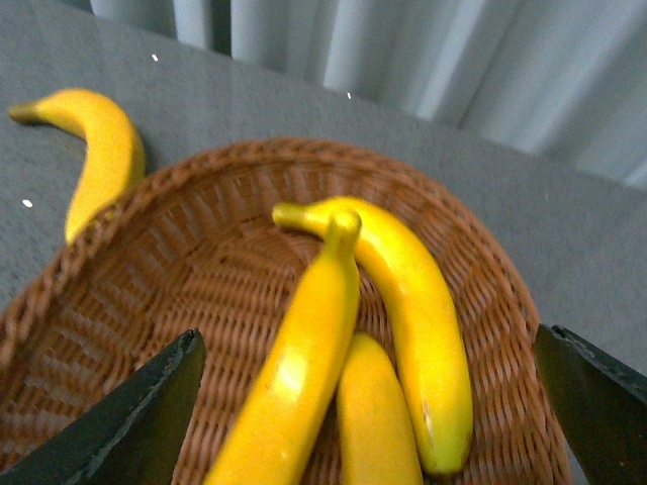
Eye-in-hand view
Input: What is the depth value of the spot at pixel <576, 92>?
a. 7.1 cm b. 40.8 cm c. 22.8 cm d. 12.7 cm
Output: b. 40.8 cm
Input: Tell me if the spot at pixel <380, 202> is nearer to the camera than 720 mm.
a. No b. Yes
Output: b. Yes
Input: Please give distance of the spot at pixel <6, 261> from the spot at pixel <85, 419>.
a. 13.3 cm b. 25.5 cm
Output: b. 25.5 cm
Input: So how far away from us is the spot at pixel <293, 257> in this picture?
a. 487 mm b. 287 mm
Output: b. 287 mm
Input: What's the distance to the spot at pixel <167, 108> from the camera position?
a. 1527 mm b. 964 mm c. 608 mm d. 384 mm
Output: d. 384 mm
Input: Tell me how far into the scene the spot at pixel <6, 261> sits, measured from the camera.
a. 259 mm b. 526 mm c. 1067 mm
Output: a. 259 mm
